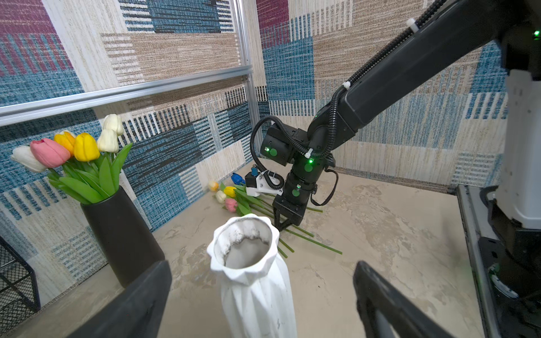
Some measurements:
Using depth, how far is the point at (258,36) from the point at (249,242)? Roughly is fine. Don't use digits.
=> Seventy-six centimetres.
which of the point at (249,242) and the point at (135,142) does the camera see from farther away
=> The point at (135,142).
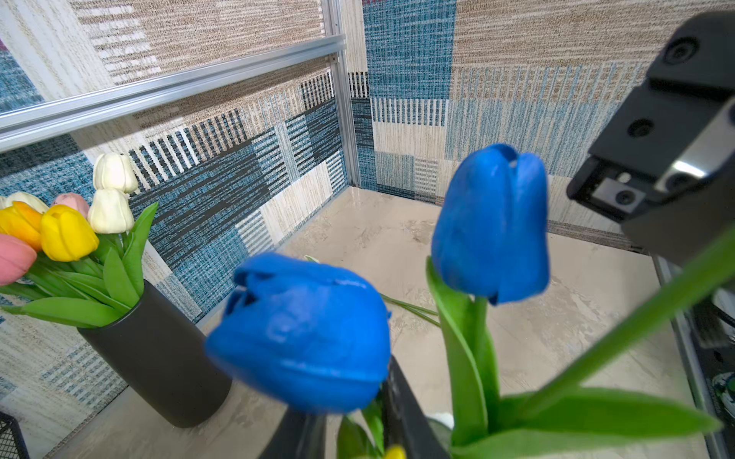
Using depth, how far is the point at (643,26) from the point at (603,258)? Roughly is fine. Don't use digits.
=> Thirty-seven centimetres.
which of the point at (153,336) and the point at (396,254) does the camera see from farther away
=> The point at (396,254).
